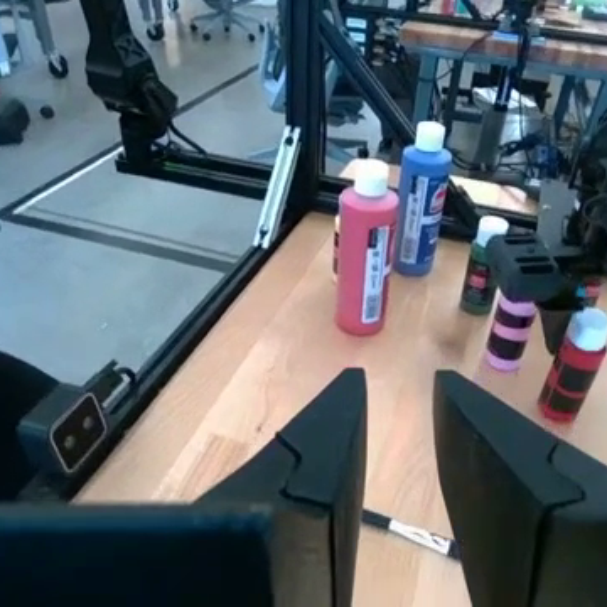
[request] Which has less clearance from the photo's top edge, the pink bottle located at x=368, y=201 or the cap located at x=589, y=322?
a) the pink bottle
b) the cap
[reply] a
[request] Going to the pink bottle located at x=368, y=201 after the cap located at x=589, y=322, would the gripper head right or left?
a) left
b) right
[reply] a
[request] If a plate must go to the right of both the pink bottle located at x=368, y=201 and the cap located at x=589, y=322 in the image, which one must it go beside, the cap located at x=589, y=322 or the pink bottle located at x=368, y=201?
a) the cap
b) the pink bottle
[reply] a
